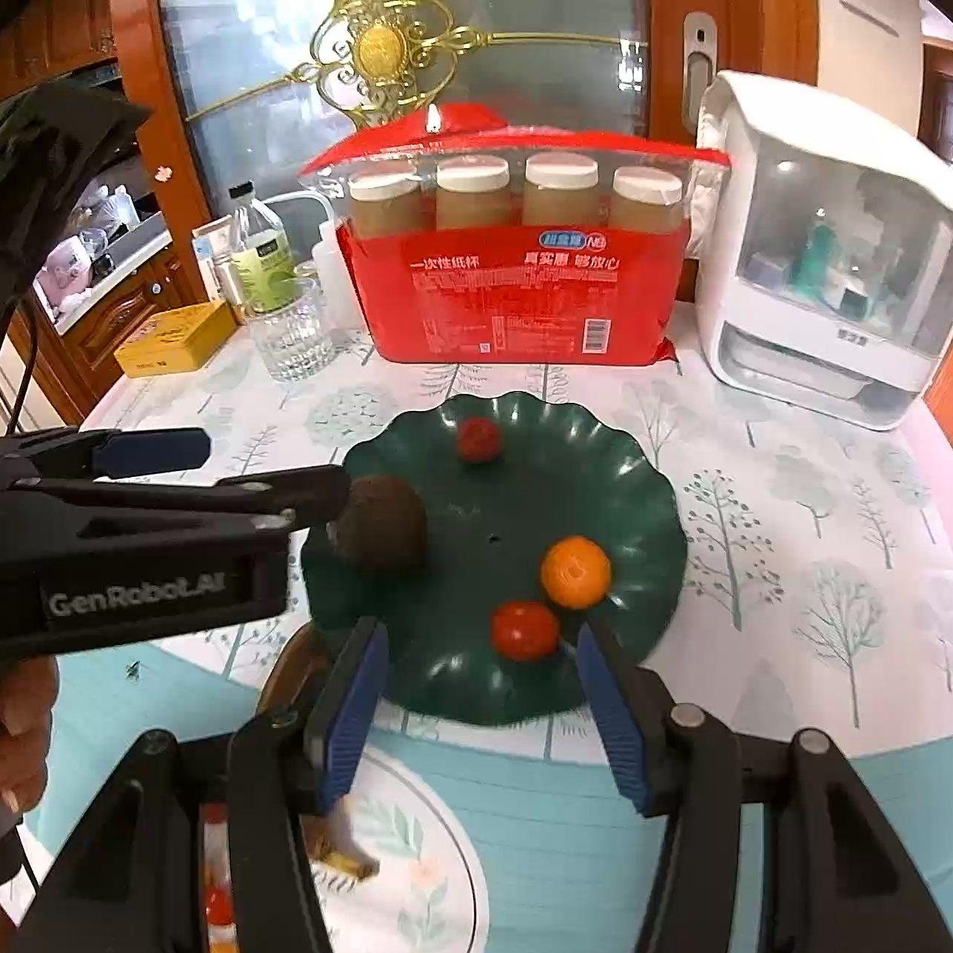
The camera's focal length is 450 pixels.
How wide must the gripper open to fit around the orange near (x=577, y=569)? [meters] 0.039 m
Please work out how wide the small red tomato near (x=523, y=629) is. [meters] 0.036 m
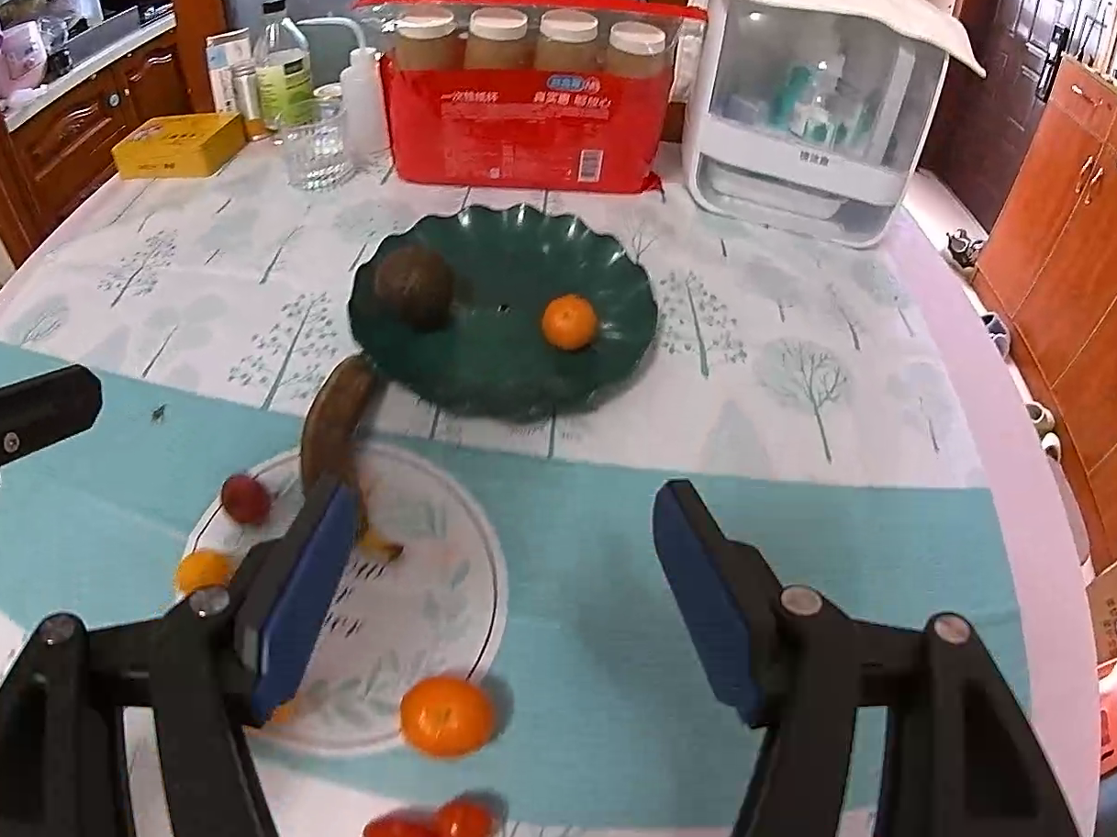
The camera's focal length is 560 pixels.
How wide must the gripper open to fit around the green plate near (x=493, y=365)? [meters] 0.238 m
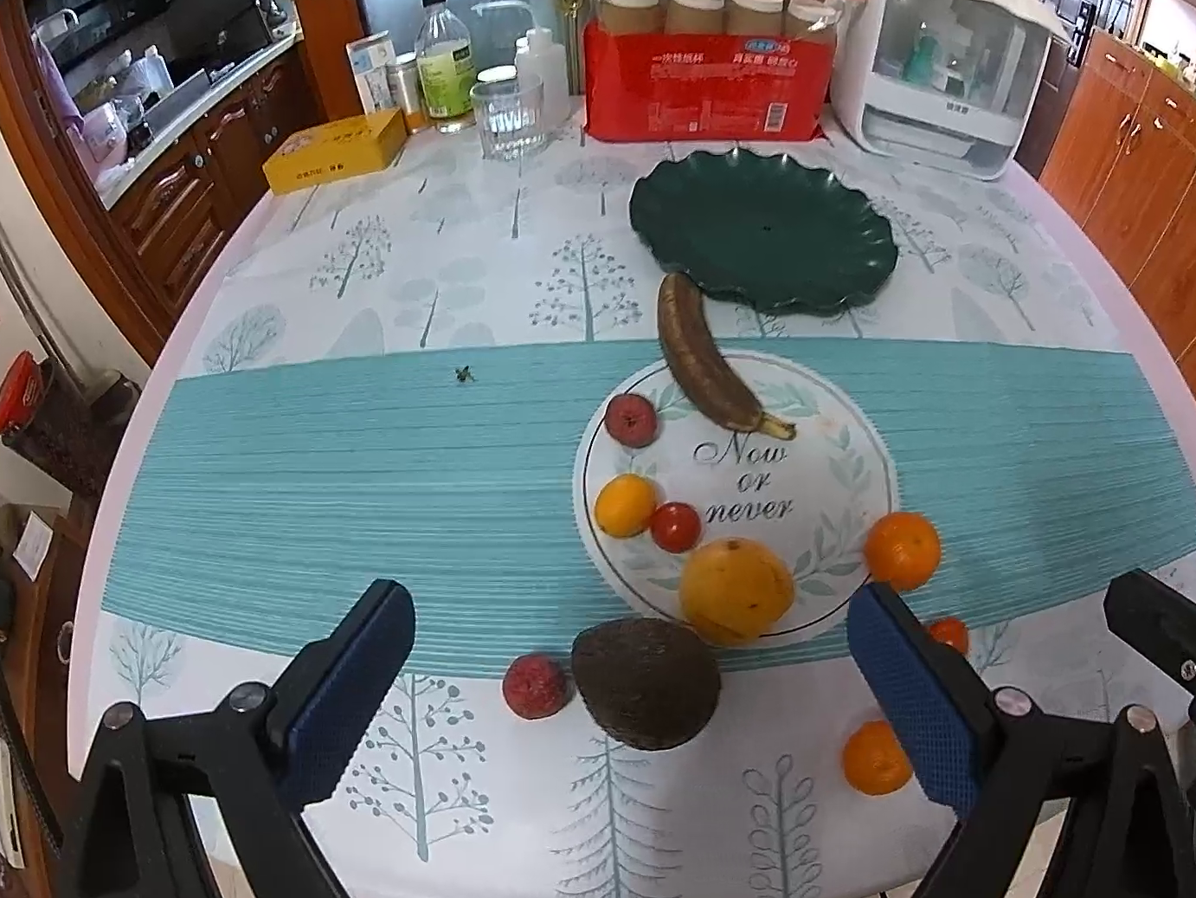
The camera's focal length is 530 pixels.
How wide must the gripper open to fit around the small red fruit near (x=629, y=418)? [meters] 0.031 m
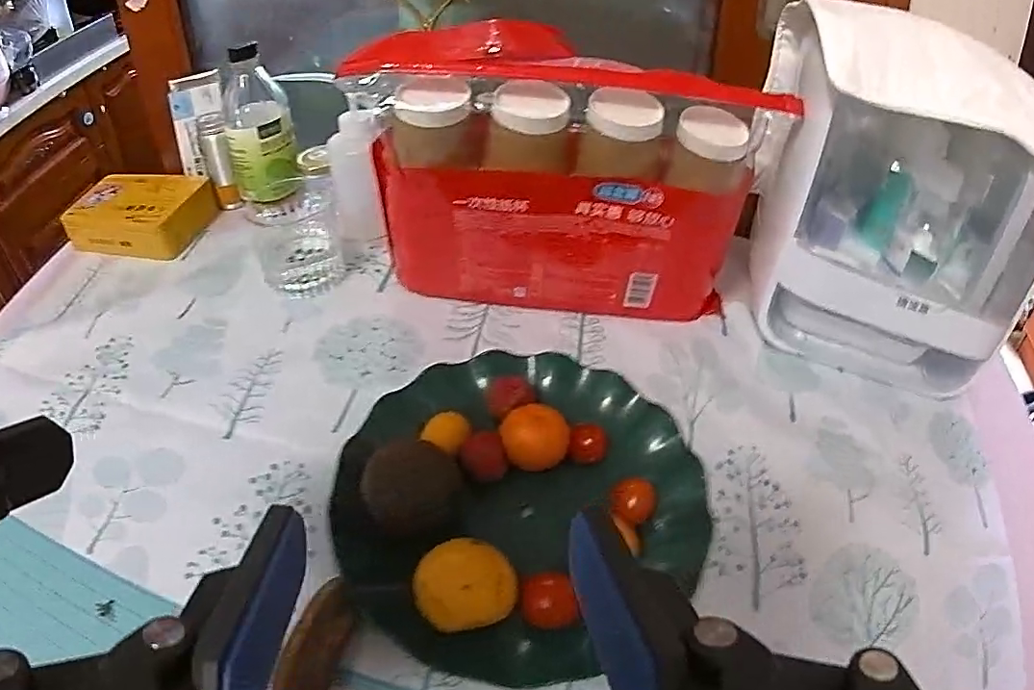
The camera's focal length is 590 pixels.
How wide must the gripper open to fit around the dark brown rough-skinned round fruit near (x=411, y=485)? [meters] 0.056 m
